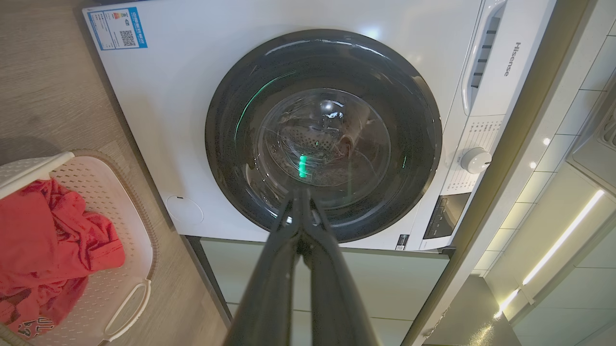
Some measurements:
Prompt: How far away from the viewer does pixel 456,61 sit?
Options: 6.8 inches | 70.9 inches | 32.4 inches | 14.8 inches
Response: 14.8 inches

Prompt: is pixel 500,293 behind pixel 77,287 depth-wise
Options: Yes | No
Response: Yes

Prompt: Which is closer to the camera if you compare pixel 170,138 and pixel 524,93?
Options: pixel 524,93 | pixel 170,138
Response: pixel 524,93

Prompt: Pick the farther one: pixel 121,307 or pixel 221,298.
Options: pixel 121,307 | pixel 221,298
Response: pixel 221,298

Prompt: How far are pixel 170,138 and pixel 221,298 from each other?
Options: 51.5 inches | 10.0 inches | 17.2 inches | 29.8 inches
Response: 29.8 inches

